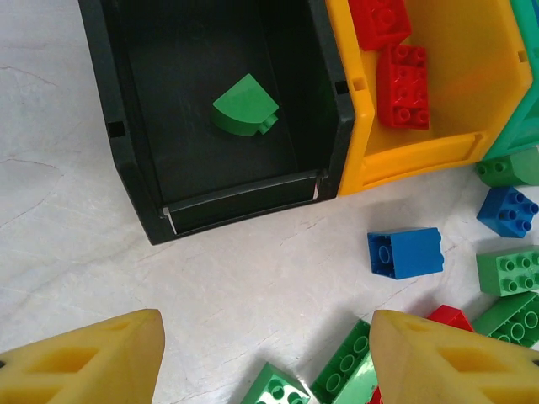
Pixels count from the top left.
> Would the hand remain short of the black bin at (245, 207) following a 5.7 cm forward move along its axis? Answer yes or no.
Yes.
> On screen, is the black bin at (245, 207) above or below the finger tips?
Above.
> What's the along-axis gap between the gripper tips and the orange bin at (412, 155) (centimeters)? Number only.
14.0
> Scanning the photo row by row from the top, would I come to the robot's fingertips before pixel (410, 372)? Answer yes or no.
Yes.
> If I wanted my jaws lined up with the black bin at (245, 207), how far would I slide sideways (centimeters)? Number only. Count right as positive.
-1.2
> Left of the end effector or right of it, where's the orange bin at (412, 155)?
right
